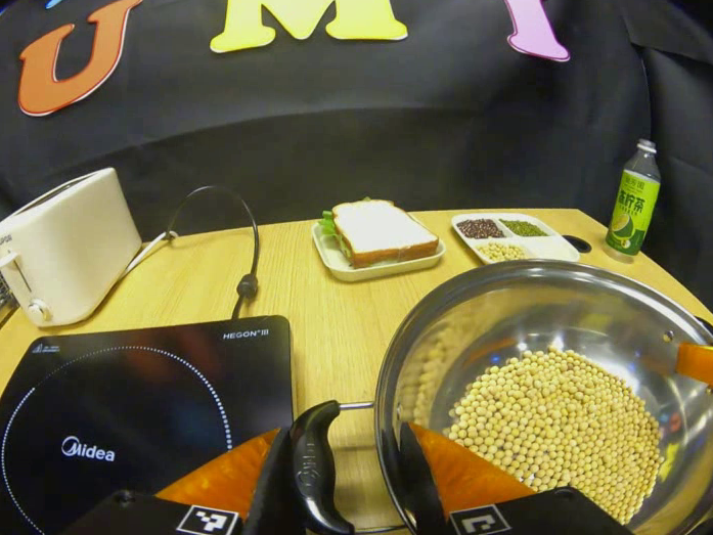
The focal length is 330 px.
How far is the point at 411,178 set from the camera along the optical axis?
56.1 centimetres

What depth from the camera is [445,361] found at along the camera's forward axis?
197mm

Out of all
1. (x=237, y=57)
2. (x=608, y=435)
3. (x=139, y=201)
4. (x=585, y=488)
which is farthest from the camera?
(x=139, y=201)

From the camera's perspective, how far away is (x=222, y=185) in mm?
522

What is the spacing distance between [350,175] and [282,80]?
232 mm

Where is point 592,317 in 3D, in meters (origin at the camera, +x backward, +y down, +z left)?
(-0.215, 0.042, -0.195)

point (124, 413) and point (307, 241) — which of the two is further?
point (307, 241)

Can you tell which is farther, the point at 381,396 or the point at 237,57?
the point at 237,57

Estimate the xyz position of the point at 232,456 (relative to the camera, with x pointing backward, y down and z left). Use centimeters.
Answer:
(-10.2, 8.3, 4.9)

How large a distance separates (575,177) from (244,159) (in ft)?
2.189

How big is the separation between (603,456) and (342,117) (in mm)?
597

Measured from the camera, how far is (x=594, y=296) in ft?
0.694

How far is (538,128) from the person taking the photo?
0.527m

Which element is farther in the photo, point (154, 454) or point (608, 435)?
point (608, 435)

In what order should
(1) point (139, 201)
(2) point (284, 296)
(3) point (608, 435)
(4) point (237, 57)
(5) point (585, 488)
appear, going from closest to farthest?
(5) point (585, 488), (3) point (608, 435), (2) point (284, 296), (4) point (237, 57), (1) point (139, 201)

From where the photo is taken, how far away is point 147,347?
19.8cm

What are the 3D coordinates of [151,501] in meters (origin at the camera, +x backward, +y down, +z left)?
(-0.055, 0.074, 0.059)

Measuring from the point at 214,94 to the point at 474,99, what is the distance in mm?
452

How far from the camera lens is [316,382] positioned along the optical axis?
0.726 ft

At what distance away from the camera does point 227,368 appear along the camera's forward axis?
178 millimetres

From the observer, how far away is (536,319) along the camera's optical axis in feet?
0.744

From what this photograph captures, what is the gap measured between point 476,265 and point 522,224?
0.145 metres

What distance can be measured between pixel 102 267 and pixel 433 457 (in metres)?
0.419
